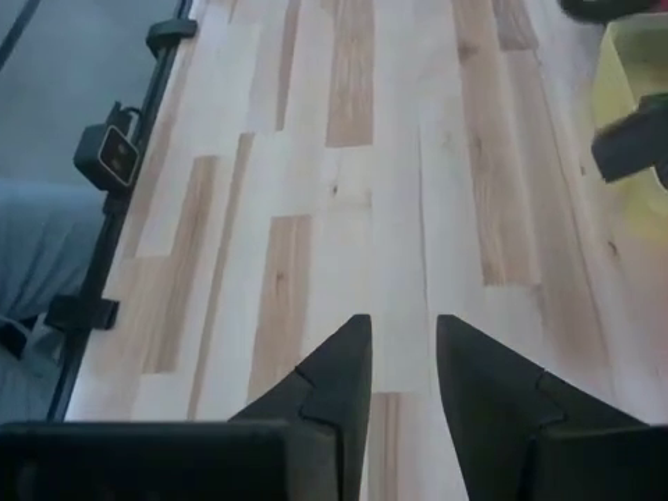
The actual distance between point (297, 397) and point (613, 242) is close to 36 centimetres.
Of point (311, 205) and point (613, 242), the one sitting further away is point (311, 205).
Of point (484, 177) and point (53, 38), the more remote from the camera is point (53, 38).
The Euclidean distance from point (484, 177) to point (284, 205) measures 18 centimetres.
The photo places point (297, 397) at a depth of 7 centimetres.
